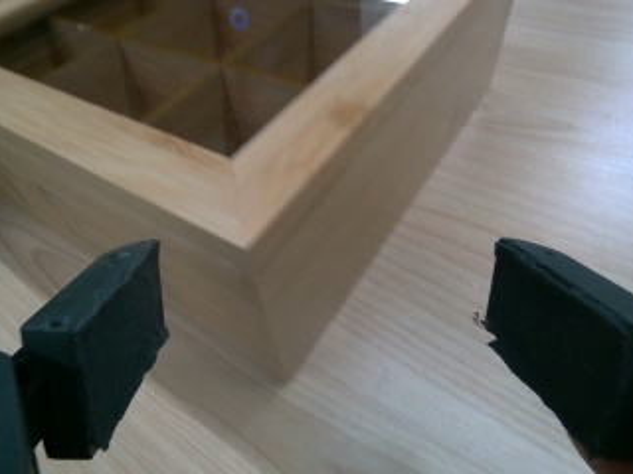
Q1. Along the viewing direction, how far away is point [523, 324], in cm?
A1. Estimated at 8.3cm.

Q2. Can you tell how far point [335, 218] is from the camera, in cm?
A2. I'd estimate 14.4cm.

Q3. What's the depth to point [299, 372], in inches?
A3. Looks like 6.7in.

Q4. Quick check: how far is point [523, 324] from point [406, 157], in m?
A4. roughly 0.114m

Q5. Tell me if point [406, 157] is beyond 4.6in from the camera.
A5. Yep

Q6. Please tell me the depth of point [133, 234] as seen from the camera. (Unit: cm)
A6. I'd say 14.8cm.

